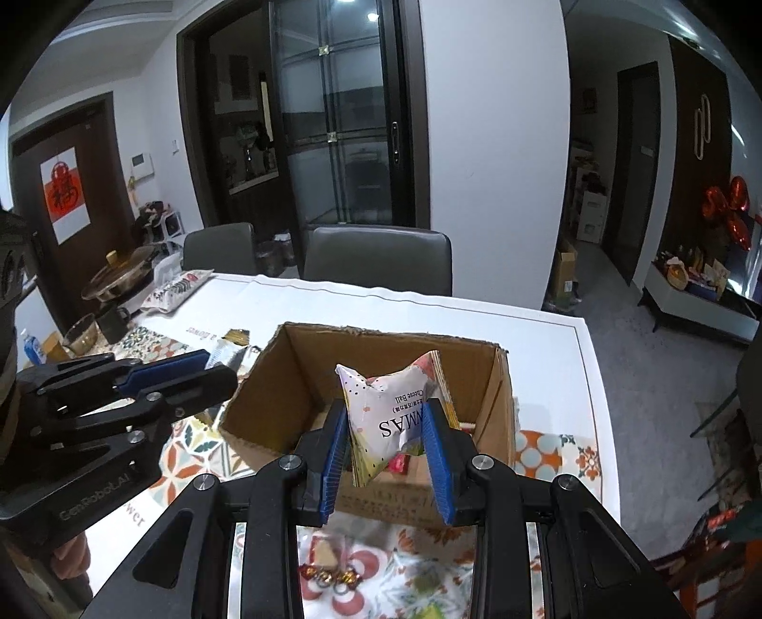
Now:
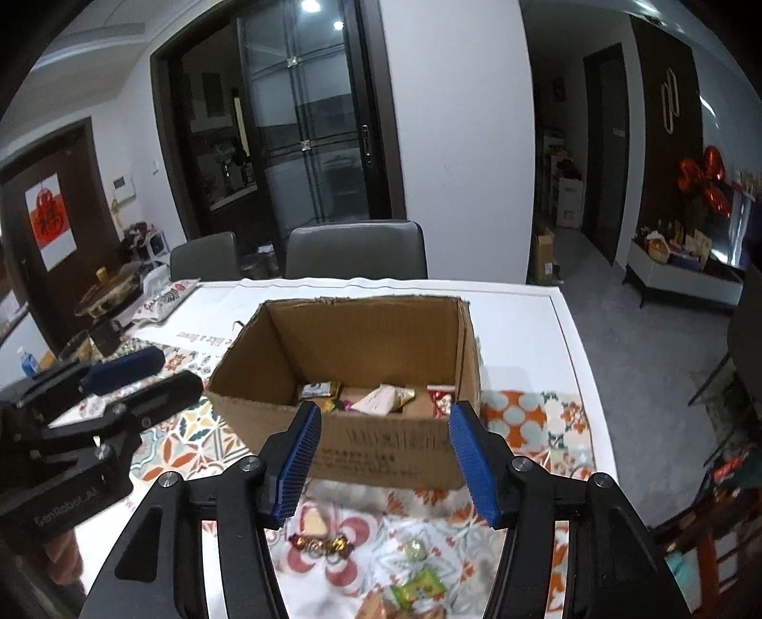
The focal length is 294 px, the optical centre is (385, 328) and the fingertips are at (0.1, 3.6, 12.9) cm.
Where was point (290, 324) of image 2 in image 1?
[311, 348]
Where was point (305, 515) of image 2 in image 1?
[316, 546]
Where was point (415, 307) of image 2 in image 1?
[449, 349]
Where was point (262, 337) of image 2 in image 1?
[280, 360]
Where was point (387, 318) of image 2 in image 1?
[417, 356]
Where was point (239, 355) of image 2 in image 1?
[255, 383]
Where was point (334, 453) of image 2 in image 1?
[349, 485]
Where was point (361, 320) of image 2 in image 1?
[388, 353]
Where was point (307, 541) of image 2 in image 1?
[316, 572]
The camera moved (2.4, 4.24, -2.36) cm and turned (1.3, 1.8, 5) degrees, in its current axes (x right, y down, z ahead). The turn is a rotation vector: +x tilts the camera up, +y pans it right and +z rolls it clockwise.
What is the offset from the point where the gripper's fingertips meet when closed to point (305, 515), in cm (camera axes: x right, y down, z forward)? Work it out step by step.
In image 1: (316, 546)
Lens distortion: too large to triangulate
Estimated depth ≈ 25.5 cm
Right of the camera ≈ -8.4 cm
Down from the camera ≈ 19.7 cm
Offset = (right, down, depth) - fingertips = (-8.4, 19.7, 25.5) - (0.1, 3.6, 12.9) = (-8.5, 16.1, 12.6) cm
Would the fingertips close on that exact spot? no
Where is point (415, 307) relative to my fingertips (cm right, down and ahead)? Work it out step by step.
In image 1: (449, 349)
Lens distortion: small
With the camera's turn undone = (449, 349) rotated by (-1.3, -1.8, -5) degrees = (441, 350)
Shift in y = 350 - 307 = 43 px
Pixels from centre = 350 - 328 = 22 px
Depth = (focal length · move down - pixels from centre · move ahead) / shift = (294 · 4.24 - 22 · (-2.36)) / 43 = (1246.56 - (-51.92)) / 43 = 1298.48 / 43 = 30.2 cm
Right of the camera = (x - centre x) · depth / focal length = (415 - 385) · 30.2 / 294 = 3.1 cm
Down from the camera = (y - centre y) · depth / focal length = (307 - 328) · 30.2 / 294 = -2.2 cm
Offset = (right, down, depth) - fingertips = (3.1, -2.2, 30.2) - (0.1, 3.6, 12.9) = (3.0, -5.8, 17.3) cm
Would the fingertips close on that exact spot? no
